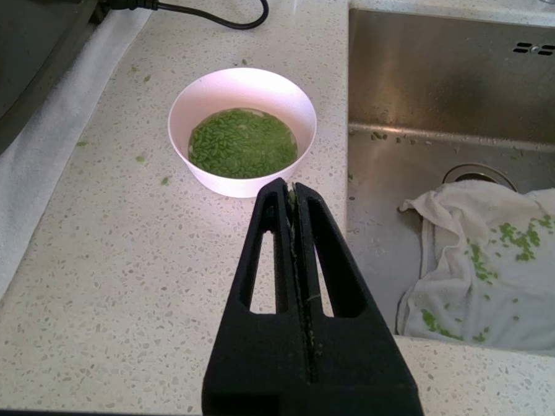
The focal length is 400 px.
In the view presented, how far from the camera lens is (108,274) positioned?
0.906ft

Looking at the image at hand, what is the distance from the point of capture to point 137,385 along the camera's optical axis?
0.782 ft

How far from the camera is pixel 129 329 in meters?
0.257

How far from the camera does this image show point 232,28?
0.415 metres

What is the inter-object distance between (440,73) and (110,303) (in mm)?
472

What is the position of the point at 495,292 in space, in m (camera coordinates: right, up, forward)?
(0.247, -0.096, 0.466)

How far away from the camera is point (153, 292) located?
271mm

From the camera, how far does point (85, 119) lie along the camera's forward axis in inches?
13.52

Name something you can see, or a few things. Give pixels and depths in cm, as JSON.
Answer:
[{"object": "bowl", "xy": [179, 121], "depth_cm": 31.0}]

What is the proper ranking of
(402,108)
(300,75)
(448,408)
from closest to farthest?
(448,408)
(300,75)
(402,108)

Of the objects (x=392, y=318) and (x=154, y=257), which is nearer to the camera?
(x=154, y=257)

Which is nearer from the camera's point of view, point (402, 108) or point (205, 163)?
point (205, 163)

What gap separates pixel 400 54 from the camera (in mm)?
502

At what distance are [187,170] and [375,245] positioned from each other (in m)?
0.270

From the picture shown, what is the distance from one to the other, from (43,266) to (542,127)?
0.627 m

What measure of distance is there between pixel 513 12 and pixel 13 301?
0.563m

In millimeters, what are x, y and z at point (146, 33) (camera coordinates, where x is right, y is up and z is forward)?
(-136, 182, 405)

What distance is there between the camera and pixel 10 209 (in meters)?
0.293
